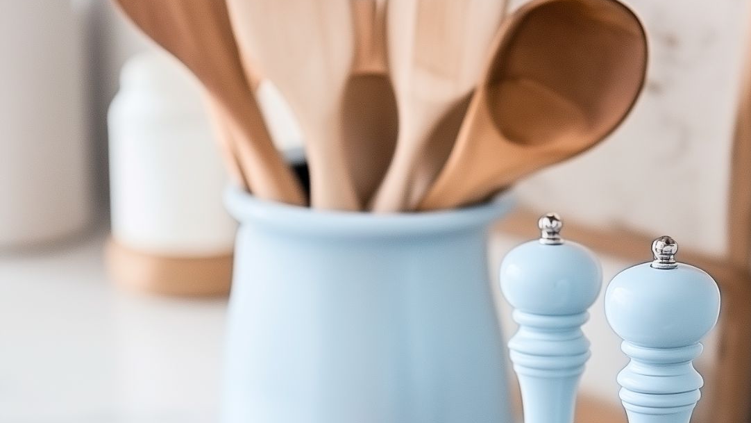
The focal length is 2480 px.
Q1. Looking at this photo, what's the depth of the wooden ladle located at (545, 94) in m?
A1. 1.28

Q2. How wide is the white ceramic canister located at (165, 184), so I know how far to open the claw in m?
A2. 0.09

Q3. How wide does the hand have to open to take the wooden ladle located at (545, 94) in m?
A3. 0.07

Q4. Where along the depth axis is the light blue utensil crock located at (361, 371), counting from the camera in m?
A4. 1.31

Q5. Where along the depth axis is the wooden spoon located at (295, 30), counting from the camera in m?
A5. 1.27

